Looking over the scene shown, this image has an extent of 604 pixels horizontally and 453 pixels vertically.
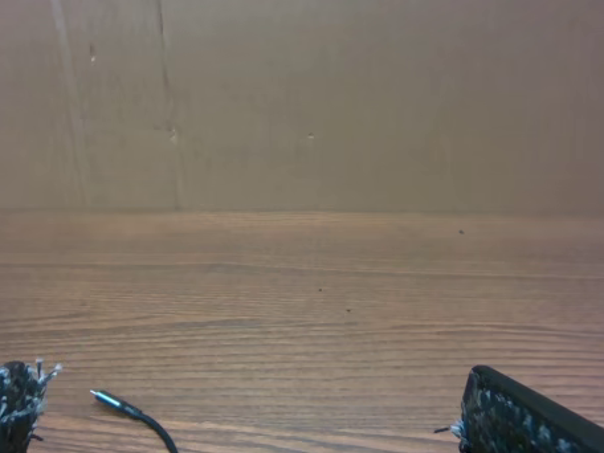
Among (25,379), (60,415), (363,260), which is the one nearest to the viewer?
(25,379)

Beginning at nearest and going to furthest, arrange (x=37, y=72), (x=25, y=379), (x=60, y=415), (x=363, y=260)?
(x=25, y=379), (x=60, y=415), (x=363, y=260), (x=37, y=72)

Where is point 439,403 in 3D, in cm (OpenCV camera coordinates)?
(10.0, 13.0, 32.7)

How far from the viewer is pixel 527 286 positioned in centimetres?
47.2

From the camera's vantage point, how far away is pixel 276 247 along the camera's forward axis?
21.15 inches

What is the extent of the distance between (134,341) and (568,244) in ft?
1.698

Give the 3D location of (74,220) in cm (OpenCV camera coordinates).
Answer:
(-33.2, -0.9, 59.7)

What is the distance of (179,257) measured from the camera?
0.507 metres

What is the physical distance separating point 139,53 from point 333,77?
0.255m

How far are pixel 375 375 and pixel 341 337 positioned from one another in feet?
0.169

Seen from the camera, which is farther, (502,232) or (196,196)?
(196,196)

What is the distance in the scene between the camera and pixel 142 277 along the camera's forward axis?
1.527 feet

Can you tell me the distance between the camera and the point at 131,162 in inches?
23.82

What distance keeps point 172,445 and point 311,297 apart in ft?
0.670

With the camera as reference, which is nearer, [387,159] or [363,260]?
[363,260]

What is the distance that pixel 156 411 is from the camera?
0.306 metres

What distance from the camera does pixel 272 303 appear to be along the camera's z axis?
430 mm

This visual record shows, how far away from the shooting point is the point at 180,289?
0.449 metres

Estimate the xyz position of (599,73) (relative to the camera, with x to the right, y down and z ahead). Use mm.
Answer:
(362, -188, 566)

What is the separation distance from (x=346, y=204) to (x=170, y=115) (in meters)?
0.279

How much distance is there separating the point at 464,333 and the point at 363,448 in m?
0.161

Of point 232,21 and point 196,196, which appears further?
point 196,196

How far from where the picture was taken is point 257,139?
59.4 cm
